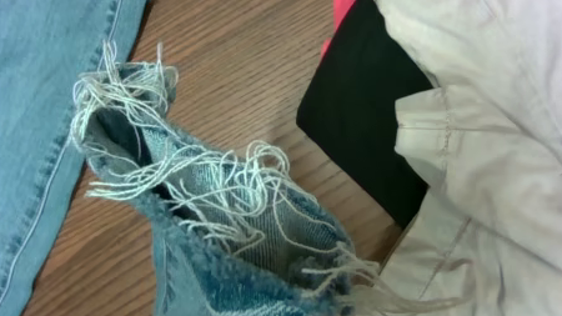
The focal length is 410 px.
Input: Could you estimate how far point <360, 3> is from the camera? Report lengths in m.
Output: 0.267 metres from the camera.
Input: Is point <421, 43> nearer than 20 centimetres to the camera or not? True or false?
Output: false
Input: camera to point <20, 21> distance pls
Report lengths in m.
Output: The depth is 0.336 metres.
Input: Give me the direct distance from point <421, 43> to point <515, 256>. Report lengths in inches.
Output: Estimated: 5.0 inches.
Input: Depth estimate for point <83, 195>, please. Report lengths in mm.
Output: Approximately 321 millimetres.
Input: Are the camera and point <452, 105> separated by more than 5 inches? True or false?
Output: true
